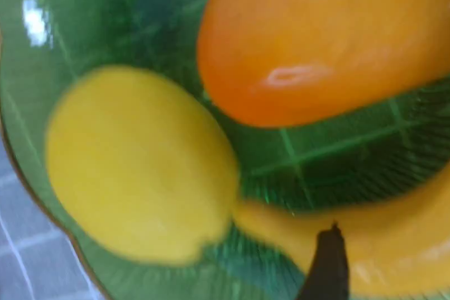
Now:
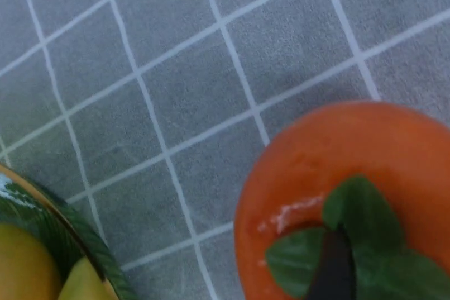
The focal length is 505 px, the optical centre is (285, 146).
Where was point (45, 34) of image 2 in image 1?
out of view
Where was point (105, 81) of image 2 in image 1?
out of view
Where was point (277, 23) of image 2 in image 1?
out of view
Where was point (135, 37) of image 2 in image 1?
out of view
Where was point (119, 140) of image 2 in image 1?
out of view
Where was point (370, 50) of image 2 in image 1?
out of view
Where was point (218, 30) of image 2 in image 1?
out of view
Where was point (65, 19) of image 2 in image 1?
out of view
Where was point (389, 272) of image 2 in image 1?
out of view
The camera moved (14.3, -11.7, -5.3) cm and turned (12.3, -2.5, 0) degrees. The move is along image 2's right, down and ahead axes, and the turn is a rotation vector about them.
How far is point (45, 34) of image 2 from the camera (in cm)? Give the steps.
Same point in image 1: out of view, so can't triangulate
Depth by eye ≈ 27.0 cm
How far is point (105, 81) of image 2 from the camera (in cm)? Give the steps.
Same point in image 1: out of view, so can't triangulate
Depth by eye ≈ 25.1 cm
